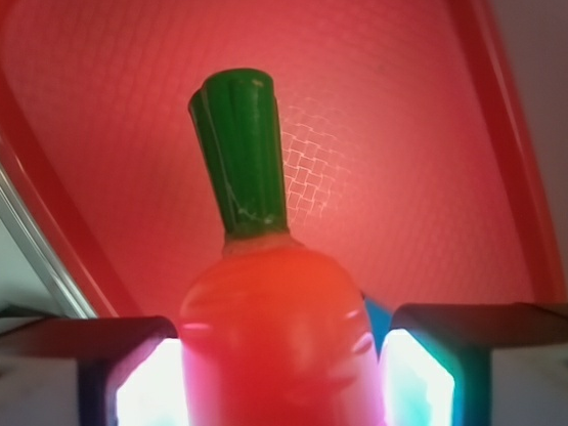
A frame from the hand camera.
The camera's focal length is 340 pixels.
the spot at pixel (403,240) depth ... 25 centimetres
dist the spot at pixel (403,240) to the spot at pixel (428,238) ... 2 centimetres
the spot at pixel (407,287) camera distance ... 26 centimetres
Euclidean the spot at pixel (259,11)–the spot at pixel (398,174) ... 14 centimetres
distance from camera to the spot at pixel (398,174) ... 24 centimetres
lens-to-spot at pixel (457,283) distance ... 26 centimetres
